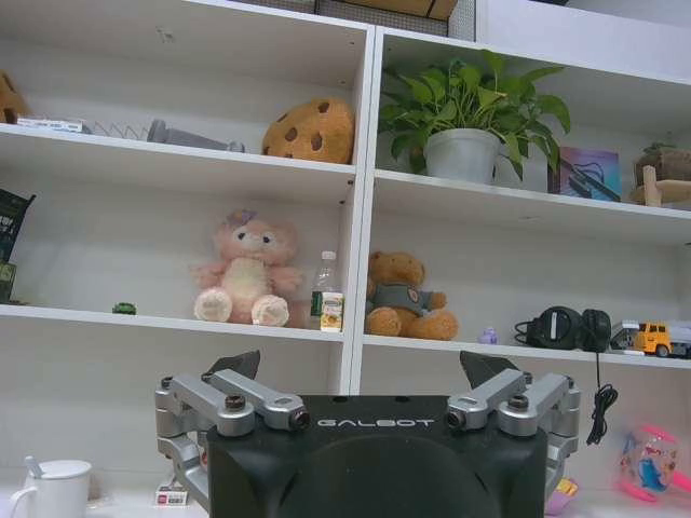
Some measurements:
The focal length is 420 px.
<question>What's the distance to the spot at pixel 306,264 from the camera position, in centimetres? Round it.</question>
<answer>108</answer>
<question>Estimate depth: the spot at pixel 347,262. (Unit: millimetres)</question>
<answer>897</answer>
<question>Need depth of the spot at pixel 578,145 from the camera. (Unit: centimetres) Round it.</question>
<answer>123</answer>
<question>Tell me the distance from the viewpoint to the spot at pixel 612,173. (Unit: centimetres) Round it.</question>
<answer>105</answer>
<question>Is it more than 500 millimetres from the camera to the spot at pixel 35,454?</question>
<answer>Yes.</answer>
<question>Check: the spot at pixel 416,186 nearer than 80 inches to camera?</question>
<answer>Yes.</answer>
